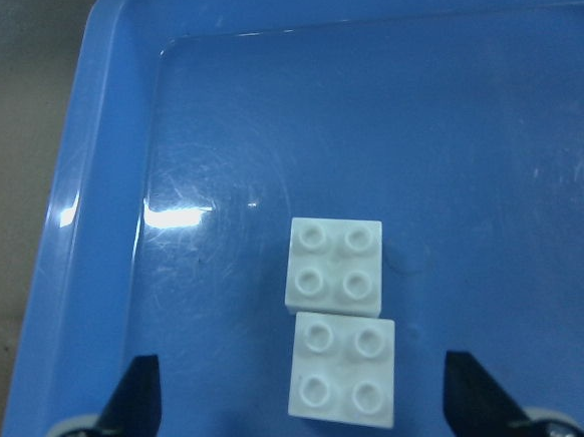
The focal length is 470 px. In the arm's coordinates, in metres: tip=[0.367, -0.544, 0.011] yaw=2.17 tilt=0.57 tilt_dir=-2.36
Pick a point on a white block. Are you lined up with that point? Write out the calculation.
White block: pixel (344, 354)
Spot straight below the gripper: (299, 364)
Error right in the image ≈ 0.016 m
Error up in the image ≈ 0.001 m
Image right, in the arm's axes = (cos(yaw), sin(yaw)) = (cos(2.17), sin(2.17)) = (-0.564, 0.826)
Image up, in the arm's axes = (-sin(yaw), cos(yaw)) = (-0.826, -0.564)
Move = error right × image right + error up × image up = 0.016 × (-0.564, 0.826) + 0.001 × (-0.826, -0.564) = (-0.010, 0.013) m
New position = tip + move = (0.367, -0.544) + (-0.010, 0.013) = (0.357, -0.531) m
Distance to move = √((-0.010)² + 0.013²) = 0.016 m
Lined up (within 0.02 m)? 0.016 < 0.02, so yes
